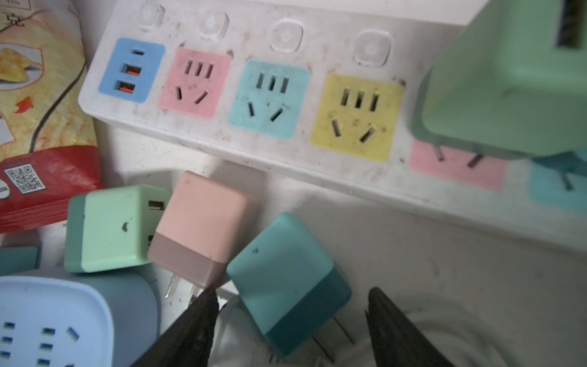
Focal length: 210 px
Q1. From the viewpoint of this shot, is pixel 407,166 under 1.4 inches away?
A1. Nope.

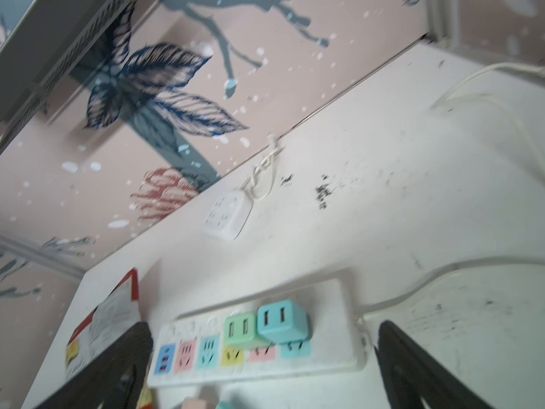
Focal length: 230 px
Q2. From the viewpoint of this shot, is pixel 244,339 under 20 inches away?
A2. Yep.

